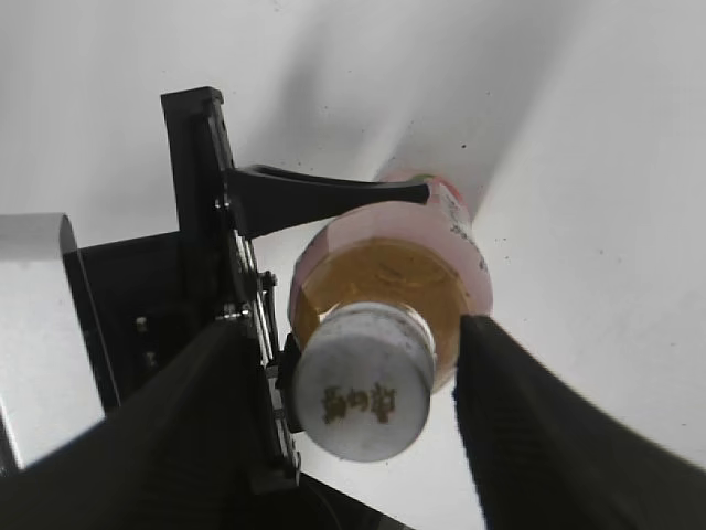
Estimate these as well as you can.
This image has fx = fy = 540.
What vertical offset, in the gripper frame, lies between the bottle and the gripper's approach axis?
Go 0.9 centimetres up.

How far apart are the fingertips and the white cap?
About 2.0 centimetres from the white cap.

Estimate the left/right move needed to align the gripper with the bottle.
Around 0.9 centimetres right.

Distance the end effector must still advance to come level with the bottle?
1.9 centimetres forward.

